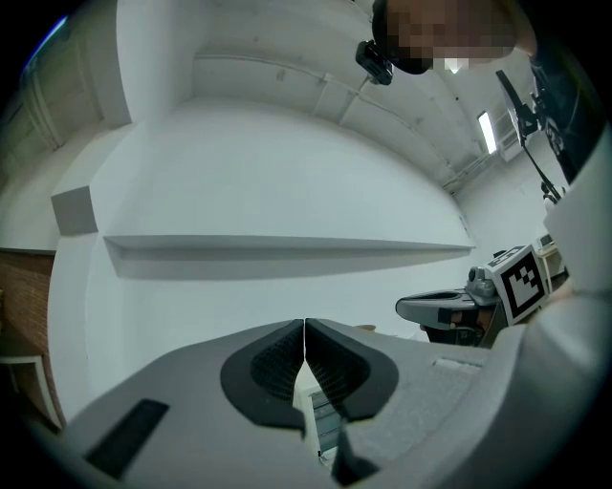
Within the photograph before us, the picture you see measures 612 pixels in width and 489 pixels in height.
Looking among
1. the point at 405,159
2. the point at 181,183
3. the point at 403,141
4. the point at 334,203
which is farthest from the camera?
the point at 405,159

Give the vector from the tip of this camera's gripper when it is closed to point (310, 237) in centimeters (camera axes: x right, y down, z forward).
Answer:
(1.3, -9.0, 53.4)

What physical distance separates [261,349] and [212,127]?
1235mm

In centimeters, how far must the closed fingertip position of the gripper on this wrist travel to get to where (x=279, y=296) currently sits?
57.4

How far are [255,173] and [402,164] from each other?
7.071ft

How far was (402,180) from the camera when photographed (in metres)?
1.427

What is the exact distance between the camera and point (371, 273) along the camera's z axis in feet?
2.907

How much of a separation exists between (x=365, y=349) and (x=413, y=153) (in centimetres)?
305.7

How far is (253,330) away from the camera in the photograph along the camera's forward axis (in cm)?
8.4

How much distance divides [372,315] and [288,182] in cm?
90.0

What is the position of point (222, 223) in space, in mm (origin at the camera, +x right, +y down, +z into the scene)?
(-327, -89, 520)

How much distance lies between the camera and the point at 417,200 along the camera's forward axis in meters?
1.398

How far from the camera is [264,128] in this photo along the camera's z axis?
0.886 m

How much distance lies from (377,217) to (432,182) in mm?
2796

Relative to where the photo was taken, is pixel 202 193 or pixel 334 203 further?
pixel 334 203

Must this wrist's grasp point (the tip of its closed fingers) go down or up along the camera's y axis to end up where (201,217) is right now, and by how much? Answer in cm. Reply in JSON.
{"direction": "up", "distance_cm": 16.5}

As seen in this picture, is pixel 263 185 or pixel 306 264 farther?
pixel 306 264

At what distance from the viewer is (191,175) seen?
54.1 centimetres

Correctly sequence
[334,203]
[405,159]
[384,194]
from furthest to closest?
[405,159] → [384,194] → [334,203]

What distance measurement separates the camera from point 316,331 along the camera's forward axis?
0.091 meters

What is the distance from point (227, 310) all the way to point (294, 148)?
3.415 ft

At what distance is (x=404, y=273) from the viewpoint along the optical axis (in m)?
1.012

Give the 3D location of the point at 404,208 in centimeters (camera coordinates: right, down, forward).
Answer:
(88.2, -33.1, 113.3)

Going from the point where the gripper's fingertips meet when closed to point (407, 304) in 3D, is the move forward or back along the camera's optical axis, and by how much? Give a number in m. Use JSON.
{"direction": "forward", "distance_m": 0.050}

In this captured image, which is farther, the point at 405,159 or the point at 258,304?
the point at 405,159

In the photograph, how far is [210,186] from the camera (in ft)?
1.830

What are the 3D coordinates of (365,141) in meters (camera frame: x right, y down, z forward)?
(0.761, -1.317, 1.525)
